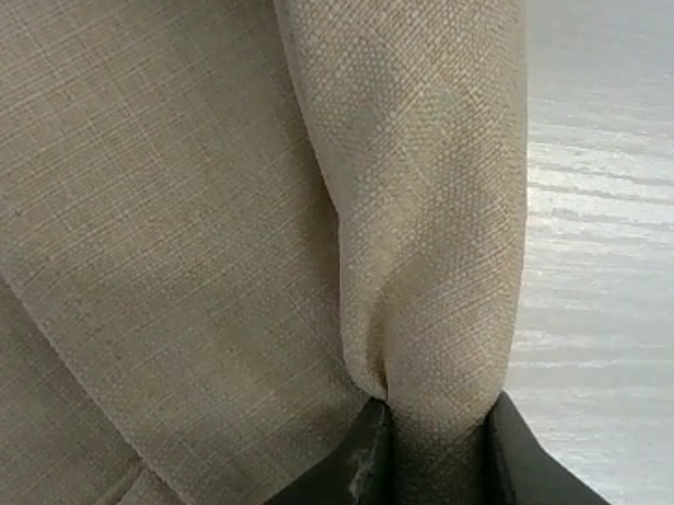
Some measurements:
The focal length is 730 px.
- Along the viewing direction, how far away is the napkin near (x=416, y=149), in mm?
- 133 mm
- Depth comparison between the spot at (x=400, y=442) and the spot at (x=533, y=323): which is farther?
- the spot at (x=533, y=323)
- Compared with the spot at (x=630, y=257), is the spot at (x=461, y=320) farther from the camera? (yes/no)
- no
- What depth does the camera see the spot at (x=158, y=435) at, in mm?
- 148 mm
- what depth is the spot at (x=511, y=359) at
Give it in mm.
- 156 mm
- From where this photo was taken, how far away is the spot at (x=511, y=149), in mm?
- 137 mm
